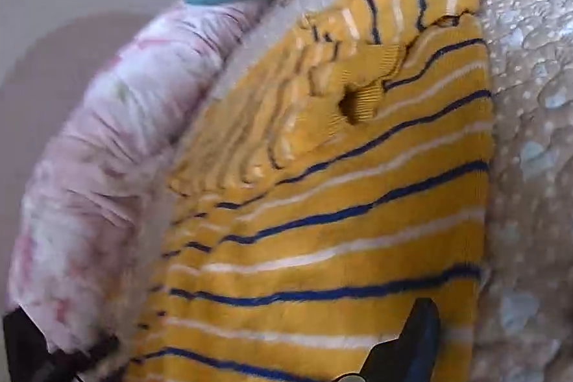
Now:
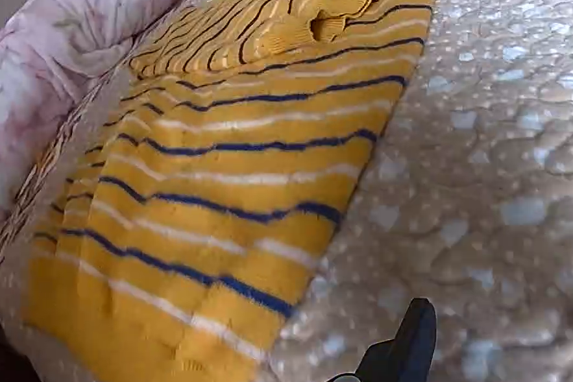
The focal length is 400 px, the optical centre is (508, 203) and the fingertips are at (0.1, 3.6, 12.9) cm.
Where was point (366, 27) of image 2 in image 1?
[410, 88]
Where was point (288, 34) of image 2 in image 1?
[317, 123]
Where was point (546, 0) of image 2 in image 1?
out of view
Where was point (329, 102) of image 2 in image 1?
[397, 216]
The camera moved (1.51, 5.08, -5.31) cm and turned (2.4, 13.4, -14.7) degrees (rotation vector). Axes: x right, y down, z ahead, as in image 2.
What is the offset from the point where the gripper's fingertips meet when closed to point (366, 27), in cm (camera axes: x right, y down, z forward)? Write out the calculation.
Match in image 1: (410, 88)
Lens distortion: too large to triangulate
Estimated depth ~ 24.9 cm
Right of the camera ~ -10.0 cm
Down from the camera ~ -12.4 cm
Offset = (right, down, depth) - fingertips = (-10.0, -12.4, 24.9) - (0.1, 3.6, 12.9) = (-10.1, -16.0, 12.0) cm
Between the fingers? no
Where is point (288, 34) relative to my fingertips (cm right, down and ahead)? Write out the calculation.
Match in image 1: (317, 123)
Lens distortion: too large to triangulate
Estimated depth ~ 25.3 cm
Right of the camera ~ -16.8 cm
Down from the camera ~ -13.0 cm
Offset = (right, down, depth) - fingertips = (-16.8, -13.0, 25.3) - (0.1, 3.6, 12.9) = (-16.9, -16.6, 12.4) cm
Between the fingers? no
